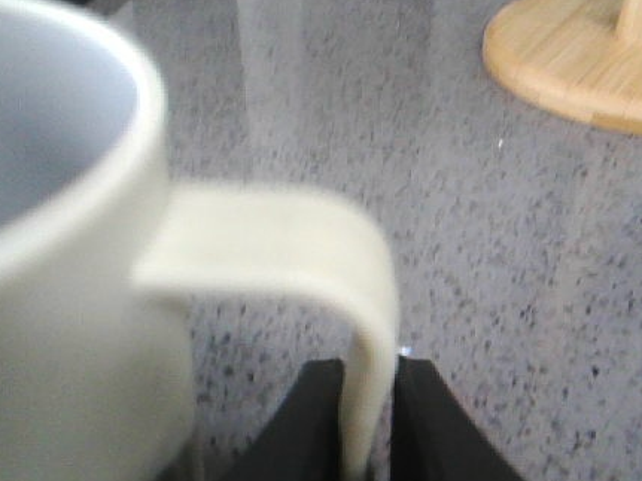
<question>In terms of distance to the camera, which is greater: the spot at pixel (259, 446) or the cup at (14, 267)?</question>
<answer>The spot at pixel (259, 446).</answer>
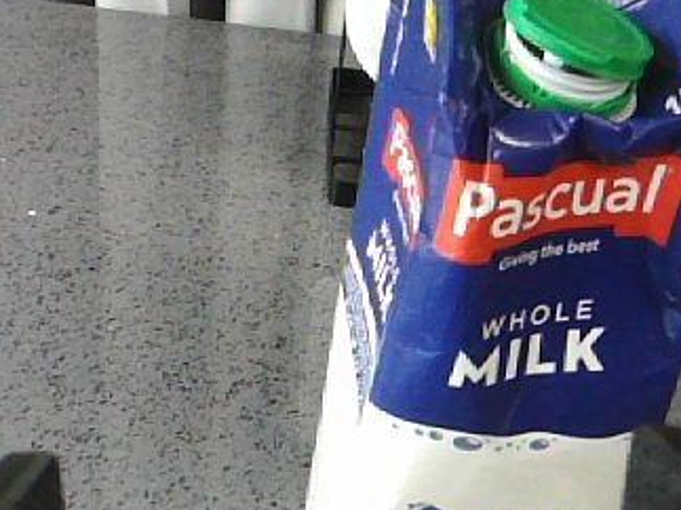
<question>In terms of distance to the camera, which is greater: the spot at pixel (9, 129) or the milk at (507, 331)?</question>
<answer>The spot at pixel (9, 129).</answer>
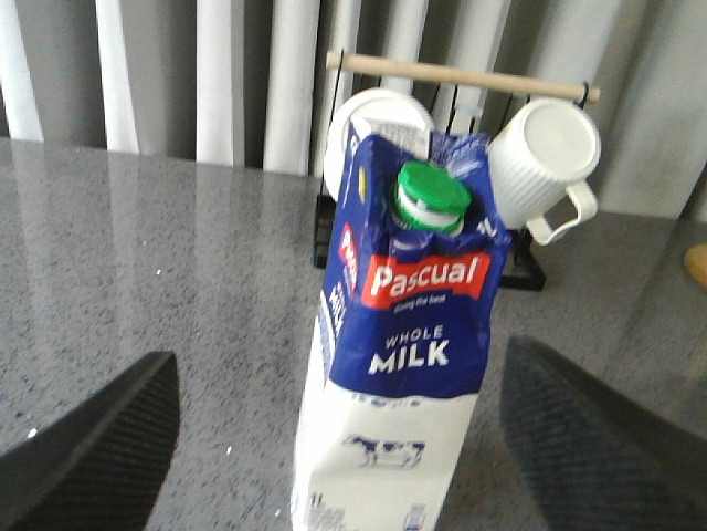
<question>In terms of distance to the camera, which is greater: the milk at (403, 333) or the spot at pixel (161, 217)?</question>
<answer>The spot at pixel (161, 217).</answer>
